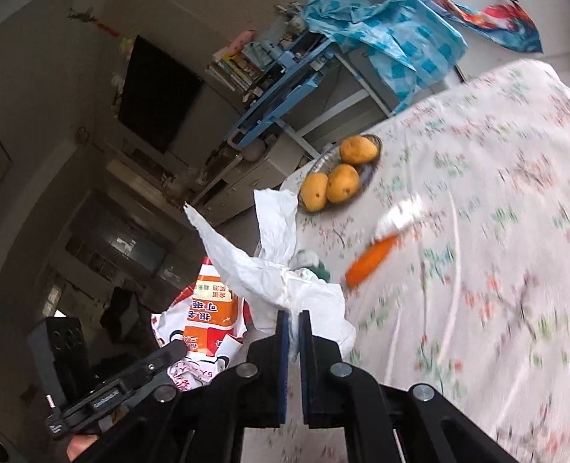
* **small white tissue wad position in the image:** (x=400, y=218)
* **Euclidean distance pixel (x=291, y=386) to pixel (x=103, y=109):** 120.8 in
